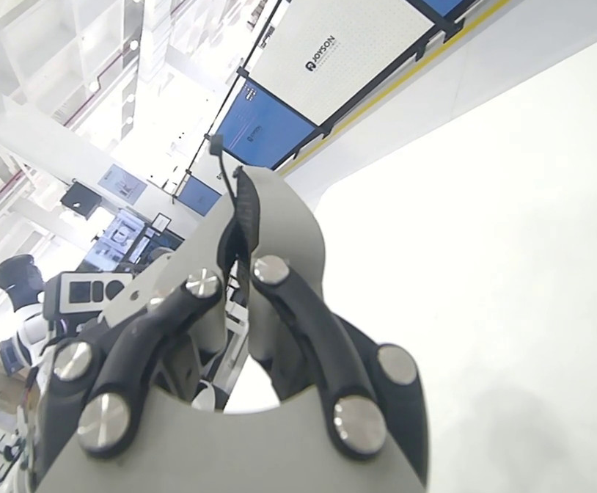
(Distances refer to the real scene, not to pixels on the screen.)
Q: distance between the spot at pixel (567, 227) and the spot at pixel (64, 165)? -> Best guess: 3.85m.
For this image, determine the depth of the spot at pixel (444, 389). -> Maybe 0.33m.
Compute the depth of the spot at pixel (234, 32) in camera coordinates. -> That's 5.12m.
Camera-to-spot at pixel (486, 39) range? -> About 1.69m from the camera.
Taking 1m as the threshold, is the spot at pixel (379, 34) beyond it from the camera? Yes or no? -> yes
